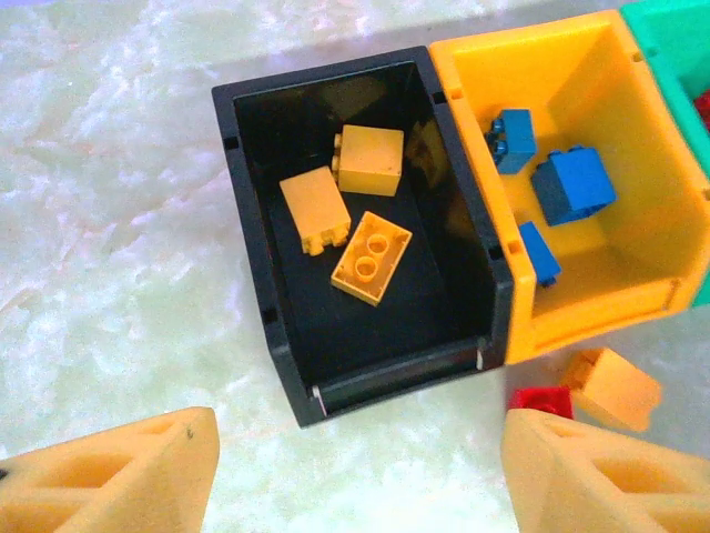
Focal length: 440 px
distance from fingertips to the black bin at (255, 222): 13.4cm
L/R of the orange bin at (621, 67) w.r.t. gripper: right
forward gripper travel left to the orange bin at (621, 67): 21.1cm
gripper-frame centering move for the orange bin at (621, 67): 15.1cm right, then 5.1cm up
